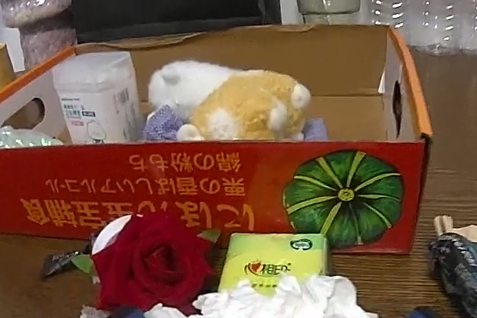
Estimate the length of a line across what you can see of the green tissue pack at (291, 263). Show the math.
Physical span ≈ 5.1 cm
Endpoints: (223, 262), (328, 264)
Span in the image = sqrt((328 - 223)^2 + (264 - 262)^2) = 105 px
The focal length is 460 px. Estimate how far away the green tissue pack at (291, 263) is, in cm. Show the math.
Depth = focal length * physical span / span in the image = 460 * 5.1 / 105 = 22.3 cm
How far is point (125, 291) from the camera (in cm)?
20.1
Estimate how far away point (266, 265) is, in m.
0.216
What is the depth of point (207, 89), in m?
0.306
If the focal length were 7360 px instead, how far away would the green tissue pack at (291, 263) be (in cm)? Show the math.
Depth = focal length * physical span / span in the image = 7360 * 5.1 / 105 = 357.5 cm
